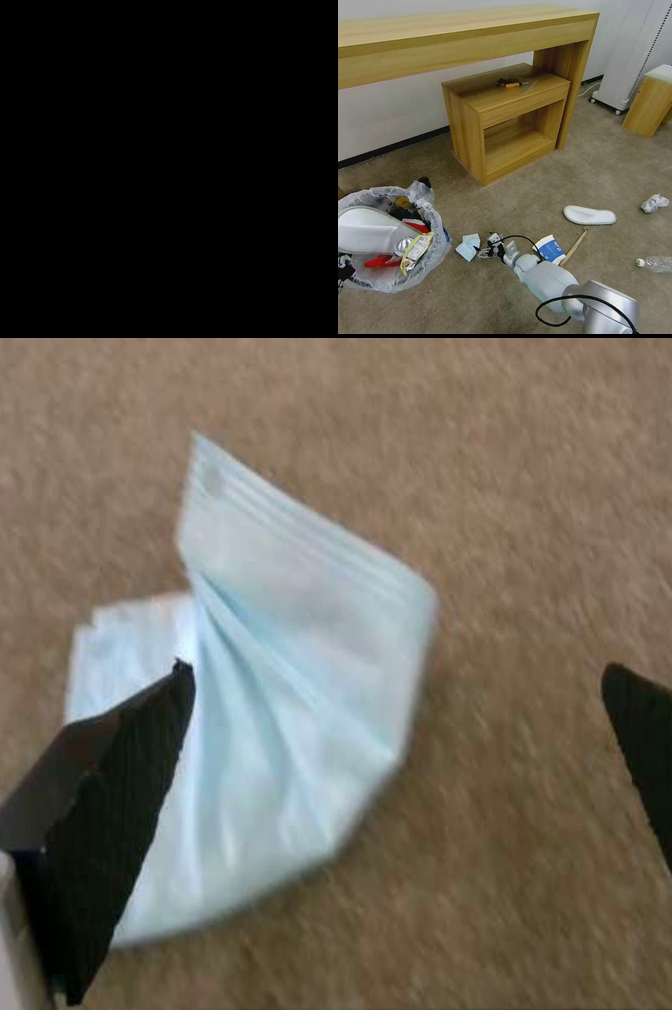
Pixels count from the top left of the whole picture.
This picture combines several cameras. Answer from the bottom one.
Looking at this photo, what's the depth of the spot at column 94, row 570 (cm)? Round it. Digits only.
22

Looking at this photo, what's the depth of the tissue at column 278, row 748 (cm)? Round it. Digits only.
15

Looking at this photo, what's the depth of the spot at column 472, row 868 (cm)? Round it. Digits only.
14

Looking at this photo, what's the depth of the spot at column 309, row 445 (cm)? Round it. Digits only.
26

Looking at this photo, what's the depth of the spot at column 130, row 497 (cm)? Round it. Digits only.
25

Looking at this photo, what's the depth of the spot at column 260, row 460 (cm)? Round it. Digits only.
25

